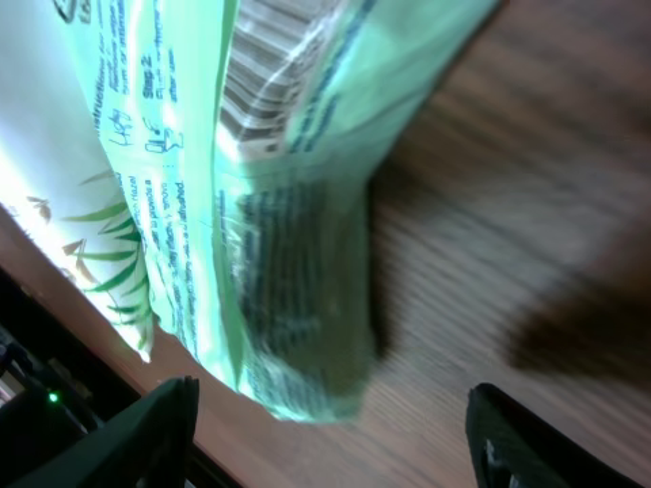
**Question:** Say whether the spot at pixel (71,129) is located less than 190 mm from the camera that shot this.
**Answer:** Yes

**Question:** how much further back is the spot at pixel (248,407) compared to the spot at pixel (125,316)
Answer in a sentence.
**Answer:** How much farther the spot at pixel (248,407) is than the spot at pixel (125,316) from the camera: 76 mm.

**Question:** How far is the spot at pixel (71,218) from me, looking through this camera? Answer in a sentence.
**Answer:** The spot at pixel (71,218) lies at roughly 105 mm from the camera.

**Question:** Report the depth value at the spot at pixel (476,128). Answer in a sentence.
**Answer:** Judging by eye, the spot at pixel (476,128) is 73 mm from the camera.

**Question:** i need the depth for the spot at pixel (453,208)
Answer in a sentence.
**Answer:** The distance between the lens and the spot at pixel (453,208) is 84 mm.

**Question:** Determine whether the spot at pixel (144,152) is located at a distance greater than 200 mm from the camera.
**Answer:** No

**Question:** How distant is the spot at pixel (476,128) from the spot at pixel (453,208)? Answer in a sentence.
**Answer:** distance from the spot at pixel (453,208) to the spot at pixel (476,128) is roughly 17 mm

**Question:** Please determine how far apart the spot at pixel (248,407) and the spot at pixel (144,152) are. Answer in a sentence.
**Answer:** A string stretched from the spot at pixel (248,407) to the spot at pixel (144,152) would measure 157 mm.

